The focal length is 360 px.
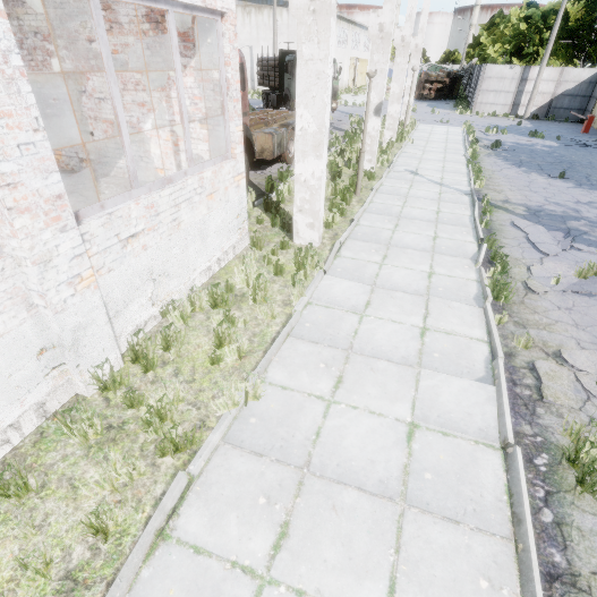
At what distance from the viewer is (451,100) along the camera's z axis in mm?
44947

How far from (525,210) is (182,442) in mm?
11513

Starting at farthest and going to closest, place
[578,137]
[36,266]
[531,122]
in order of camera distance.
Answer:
[531,122] > [578,137] > [36,266]

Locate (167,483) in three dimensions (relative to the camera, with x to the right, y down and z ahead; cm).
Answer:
(-130, 184, 359)

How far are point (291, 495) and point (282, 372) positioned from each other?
5.57ft

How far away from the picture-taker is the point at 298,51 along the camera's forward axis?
6.48 metres

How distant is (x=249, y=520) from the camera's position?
10.8 ft

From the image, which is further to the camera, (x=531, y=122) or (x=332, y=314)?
(x=531, y=122)

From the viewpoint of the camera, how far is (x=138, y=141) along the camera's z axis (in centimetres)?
764

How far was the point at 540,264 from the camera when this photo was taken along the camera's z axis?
785 cm

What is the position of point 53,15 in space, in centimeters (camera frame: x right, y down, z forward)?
(-450, -521, 691)

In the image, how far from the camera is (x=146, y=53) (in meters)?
6.67

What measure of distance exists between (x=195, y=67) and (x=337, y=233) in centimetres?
445

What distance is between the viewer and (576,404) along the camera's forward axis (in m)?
4.53

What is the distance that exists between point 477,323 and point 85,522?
5.78m

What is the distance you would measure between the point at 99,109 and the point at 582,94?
121 feet

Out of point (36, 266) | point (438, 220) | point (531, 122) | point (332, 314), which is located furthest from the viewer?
point (531, 122)

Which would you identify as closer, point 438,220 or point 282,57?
point 438,220

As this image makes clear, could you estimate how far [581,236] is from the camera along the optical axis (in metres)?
9.26

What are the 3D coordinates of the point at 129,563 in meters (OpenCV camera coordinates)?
(-1.35, 2.13, 2.88)

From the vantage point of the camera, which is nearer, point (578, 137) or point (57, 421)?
point (57, 421)

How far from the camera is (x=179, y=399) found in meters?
4.36

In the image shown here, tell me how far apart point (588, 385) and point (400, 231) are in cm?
543
